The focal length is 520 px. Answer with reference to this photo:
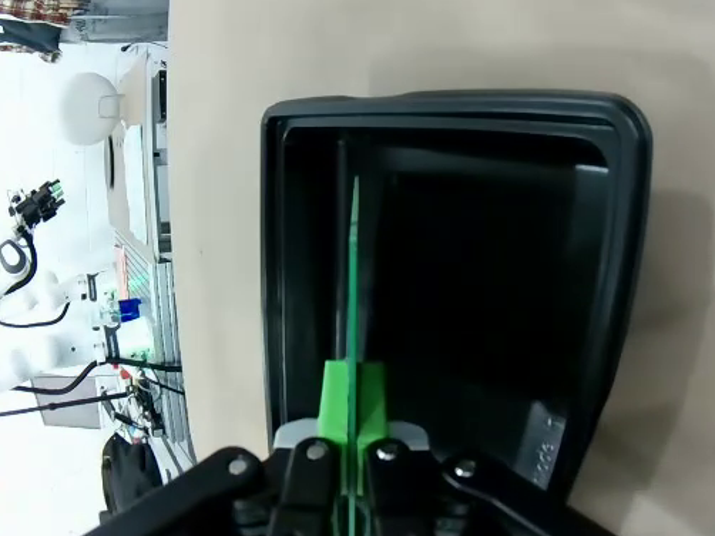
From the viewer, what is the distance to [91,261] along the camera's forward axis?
2.542 m

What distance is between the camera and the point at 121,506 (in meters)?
1.436

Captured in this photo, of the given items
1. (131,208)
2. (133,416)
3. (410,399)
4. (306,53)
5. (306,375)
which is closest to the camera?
(410,399)

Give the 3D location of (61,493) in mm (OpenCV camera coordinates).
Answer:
(-1659, 1293, 2348)

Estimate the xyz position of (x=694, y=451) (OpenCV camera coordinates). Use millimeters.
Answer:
(83, 46, 101)

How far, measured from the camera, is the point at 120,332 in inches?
56.00

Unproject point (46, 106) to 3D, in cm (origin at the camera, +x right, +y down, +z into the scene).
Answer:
(-177.2, -91.1, 242.4)

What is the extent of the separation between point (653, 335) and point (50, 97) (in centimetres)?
310.9

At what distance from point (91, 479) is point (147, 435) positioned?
4.292 ft

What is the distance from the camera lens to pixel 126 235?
5.867ft

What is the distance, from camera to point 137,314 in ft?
5.424

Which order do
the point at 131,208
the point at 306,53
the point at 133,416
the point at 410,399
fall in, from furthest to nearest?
the point at 133,416 → the point at 131,208 → the point at 306,53 → the point at 410,399

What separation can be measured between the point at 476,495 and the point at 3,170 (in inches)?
120.19

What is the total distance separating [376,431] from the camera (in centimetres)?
12.1

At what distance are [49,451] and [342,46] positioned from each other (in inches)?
116.14

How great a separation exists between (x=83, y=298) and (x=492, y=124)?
2366 millimetres

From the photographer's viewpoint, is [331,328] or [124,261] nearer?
[331,328]

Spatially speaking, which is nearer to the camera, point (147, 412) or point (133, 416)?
point (147, 412)

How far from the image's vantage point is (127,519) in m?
0.084

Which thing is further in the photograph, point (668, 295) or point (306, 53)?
point (306, 53)

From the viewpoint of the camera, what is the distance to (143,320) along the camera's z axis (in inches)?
58.41

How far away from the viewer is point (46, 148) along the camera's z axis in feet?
8.065

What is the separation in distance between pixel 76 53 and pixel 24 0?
973mm
